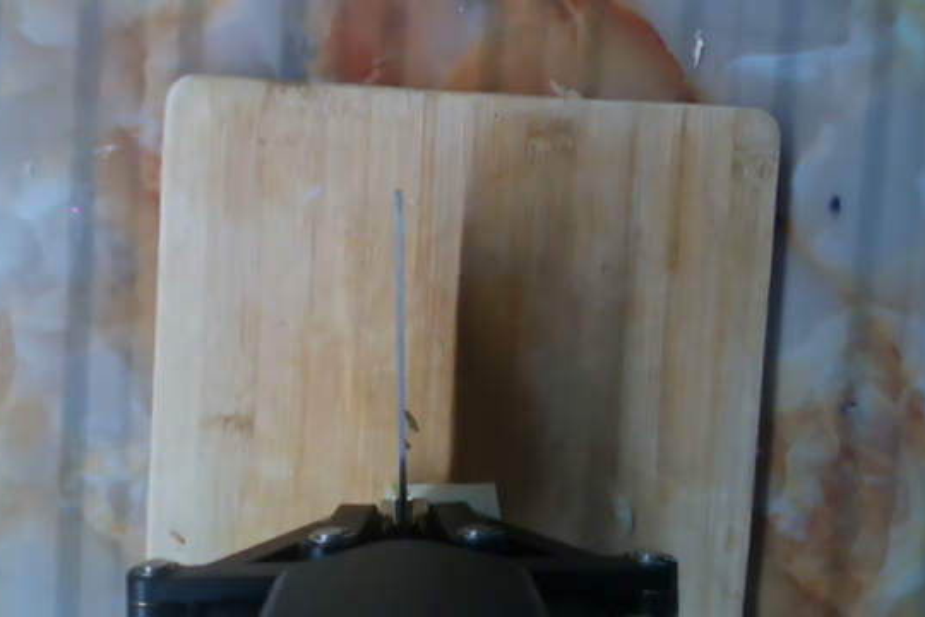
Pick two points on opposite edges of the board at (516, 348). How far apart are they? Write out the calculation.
True size: about 23.4 cm
Edges: (157, 323), (760, 365)
Apparent size = sqrt((760 - 157)^2 + (365 - 323)^2) = 604 px
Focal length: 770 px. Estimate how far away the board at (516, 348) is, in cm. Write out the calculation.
Depth = focal length * true size / apparent size = 770 * 23.4 / 604 = 29.8 cm
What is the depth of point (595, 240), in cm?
29.9
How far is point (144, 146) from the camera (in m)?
0.308
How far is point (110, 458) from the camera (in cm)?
31.4
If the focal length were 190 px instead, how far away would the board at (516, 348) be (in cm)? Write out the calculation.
Depth = focal length * true size / apparent size = 190 * 23.4 / 604 = 7.4 cm
